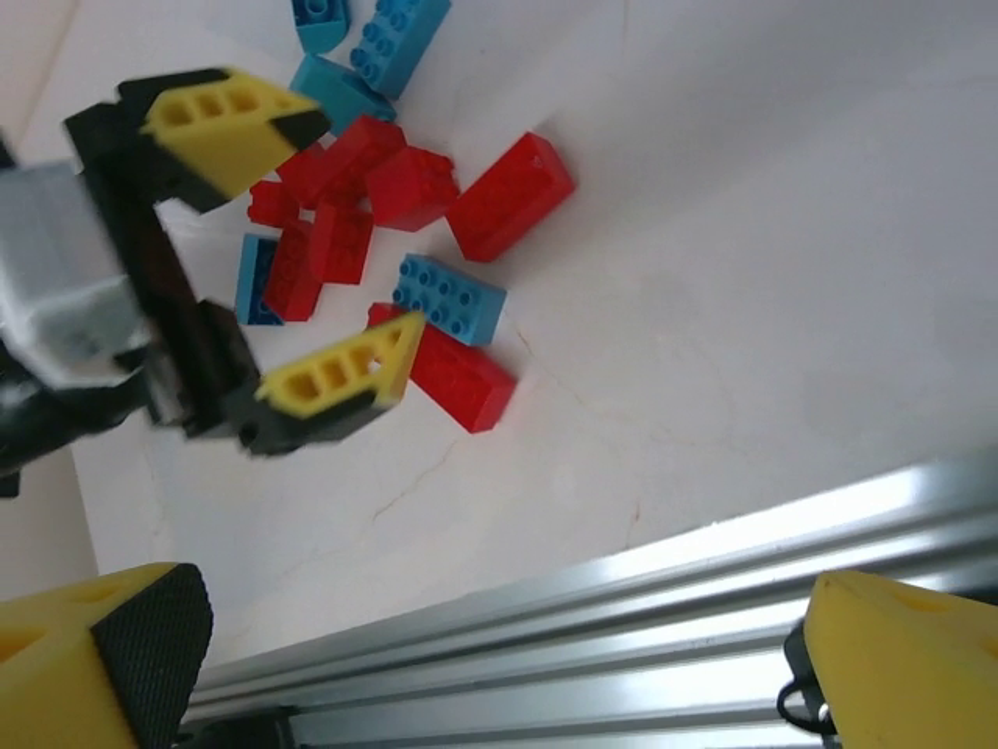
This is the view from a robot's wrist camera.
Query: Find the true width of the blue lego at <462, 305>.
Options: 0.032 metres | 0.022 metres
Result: 0.032 metres
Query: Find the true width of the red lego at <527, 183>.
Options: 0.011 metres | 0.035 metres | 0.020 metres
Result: 0.035 metres
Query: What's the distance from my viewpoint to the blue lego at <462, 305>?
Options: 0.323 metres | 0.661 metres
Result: 0.323 metres
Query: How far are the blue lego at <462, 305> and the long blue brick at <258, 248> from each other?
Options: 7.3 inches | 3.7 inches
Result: 7.3 inches
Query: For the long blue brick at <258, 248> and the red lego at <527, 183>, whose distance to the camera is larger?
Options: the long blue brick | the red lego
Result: the long blue brick
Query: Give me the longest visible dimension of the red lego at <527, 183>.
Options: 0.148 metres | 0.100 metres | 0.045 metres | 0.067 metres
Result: 0.067 metres
